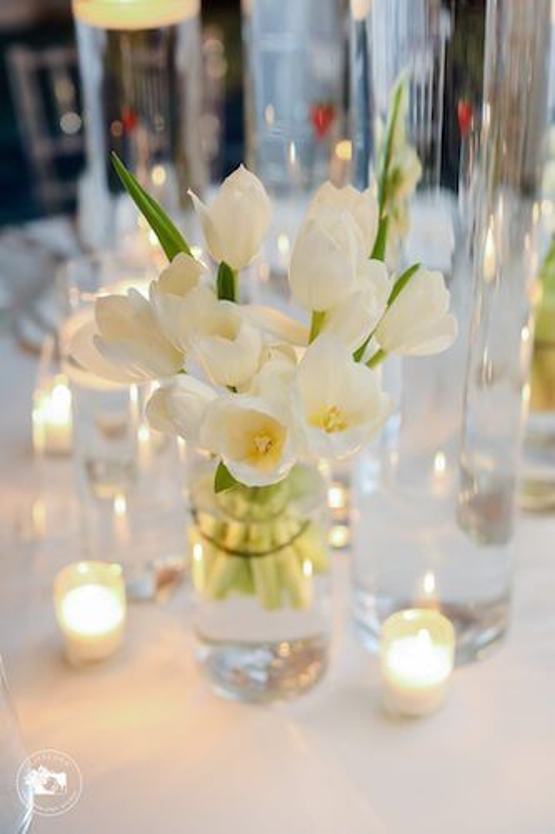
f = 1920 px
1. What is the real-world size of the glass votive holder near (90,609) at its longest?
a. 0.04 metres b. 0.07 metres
b. 0.07 metres
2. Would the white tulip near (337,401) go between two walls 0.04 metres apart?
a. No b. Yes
a. No
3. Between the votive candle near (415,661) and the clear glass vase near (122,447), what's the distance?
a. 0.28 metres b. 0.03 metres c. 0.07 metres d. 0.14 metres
a. 0.28 metres
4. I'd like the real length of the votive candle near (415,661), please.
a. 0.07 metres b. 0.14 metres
a. 0.07 metres
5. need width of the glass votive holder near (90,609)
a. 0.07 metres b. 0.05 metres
b. 0.05 metres
